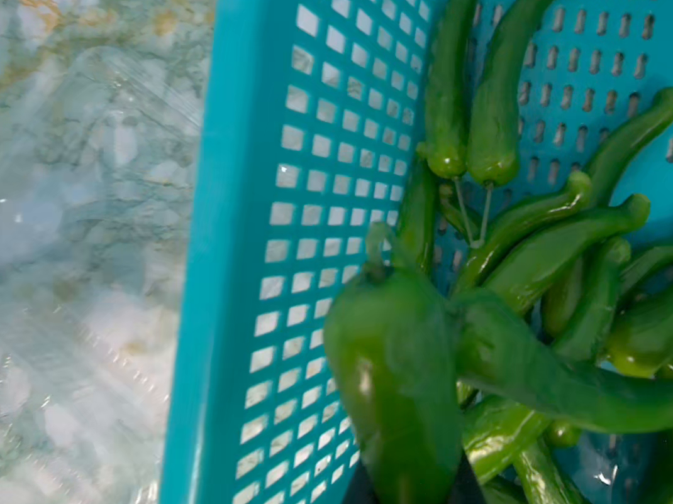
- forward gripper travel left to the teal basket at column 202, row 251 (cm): 3.6
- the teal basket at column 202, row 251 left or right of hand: left
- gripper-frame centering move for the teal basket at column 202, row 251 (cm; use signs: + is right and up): -5.2, 3.3
